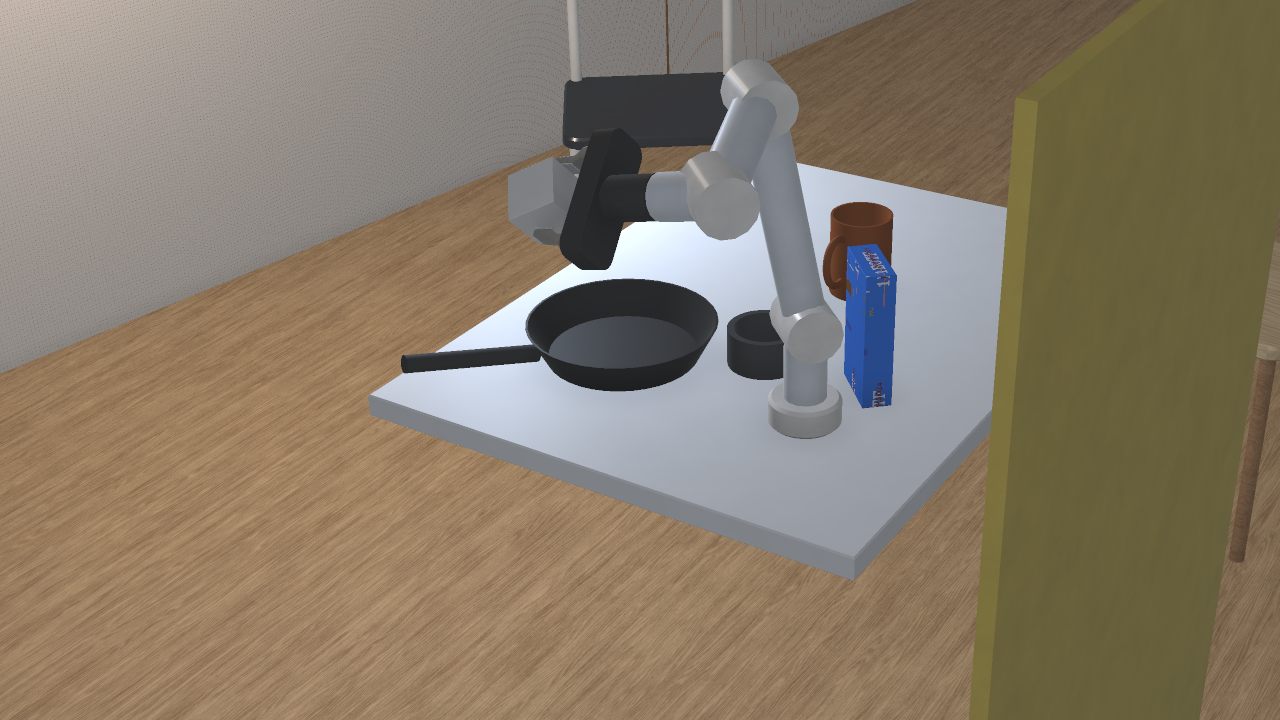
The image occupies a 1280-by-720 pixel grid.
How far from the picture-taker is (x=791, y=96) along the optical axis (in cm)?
180.7

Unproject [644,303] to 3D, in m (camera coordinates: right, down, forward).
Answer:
(0.006, -0.073, 2.277)

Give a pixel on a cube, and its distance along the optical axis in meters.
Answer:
(540, 196), 1.810 meters

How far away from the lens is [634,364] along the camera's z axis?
2167 mm

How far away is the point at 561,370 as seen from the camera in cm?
212.3

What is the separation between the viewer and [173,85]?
4195mm

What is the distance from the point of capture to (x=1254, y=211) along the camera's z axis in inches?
87.29

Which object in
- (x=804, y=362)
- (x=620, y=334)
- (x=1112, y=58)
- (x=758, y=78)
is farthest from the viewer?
(x=620, y=334)

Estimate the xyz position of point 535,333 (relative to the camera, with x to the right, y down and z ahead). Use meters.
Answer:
(-0.130, -0.033, 2.191)

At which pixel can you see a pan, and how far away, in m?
(602,336), 2.234 m

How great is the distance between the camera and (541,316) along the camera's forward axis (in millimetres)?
2223

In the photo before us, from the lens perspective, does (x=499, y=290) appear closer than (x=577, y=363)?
No

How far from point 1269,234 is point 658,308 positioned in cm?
81.5

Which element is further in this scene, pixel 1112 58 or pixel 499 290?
pixel 499 290

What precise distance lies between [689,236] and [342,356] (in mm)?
1804

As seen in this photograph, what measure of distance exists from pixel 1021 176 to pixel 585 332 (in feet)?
2.798

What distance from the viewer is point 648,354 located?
2.188 meters

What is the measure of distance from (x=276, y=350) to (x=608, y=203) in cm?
253.5

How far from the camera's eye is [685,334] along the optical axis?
223.1cm
